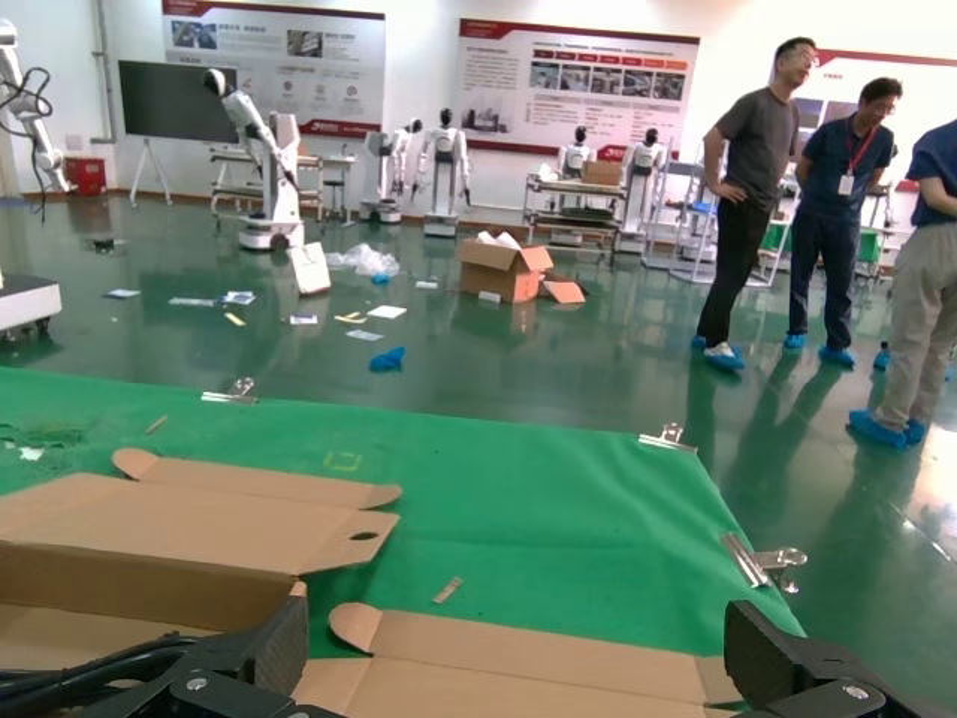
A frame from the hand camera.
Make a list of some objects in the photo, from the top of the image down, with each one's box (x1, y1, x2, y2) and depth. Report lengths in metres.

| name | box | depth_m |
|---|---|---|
| wall poster | [161, 0, 386, 139] | 6.127 |
| white humanoid robot | [0, 18, 72, 334] | 2.716 |
| wall poster | [456, 19, 700, 160] | 5.930 |
| black display screen | [118, 60, 238, 144] | 6.249 |
| white humanoid robot | [203, 69, 304, 250] | 5.354 |
| white humanoid robot | [413, 108, 471, 236] | 6.190 |
| white humanoid robot | [360, 120, 422, 224] | 6.365 |
| white humanoid robot | [550, 126, 597, 245] | 6.005 |
| white humanoid robot | [622, 129, 667, 241] | 5.738 |
| red box | [64, 157, 106, 196] | 6.454 |
| open cardboard box | [456, 239, 553, 304] | 4.273 |
| clear plastic bag | [326, 242, 399, 277] | 5.005 |
| blue shoe cover | [818, 346, 855, 368] | 3.529 |
| metal binder clip | [202, 377, 257, 405] | 0.821 |
| blue shoe cover | [849, 410, 908, 449] | 2.696 |
| open cardboard box | [0, 450, 399, 669] | 0.419 |
| metal binder clip | [722, 533, 807, 594] | 0.539 |
| open cardboard box | [295, 603, 740, 718] | 0.407 |

